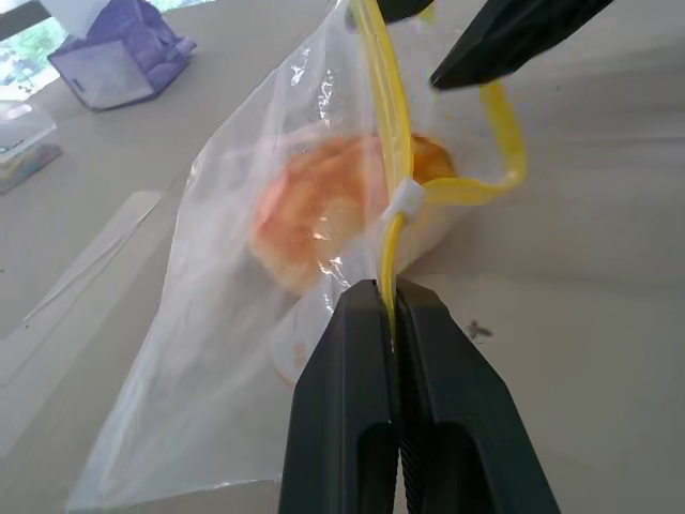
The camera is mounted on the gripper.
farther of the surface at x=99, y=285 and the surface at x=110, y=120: The surface at x=110, y=120
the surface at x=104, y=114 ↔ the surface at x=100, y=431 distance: 38.7 centimeters
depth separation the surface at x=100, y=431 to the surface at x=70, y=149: 23.3 centimeters
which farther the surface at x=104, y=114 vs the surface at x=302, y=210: The surface at x=104, y=114
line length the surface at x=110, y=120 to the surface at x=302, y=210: 35.2 centimeters
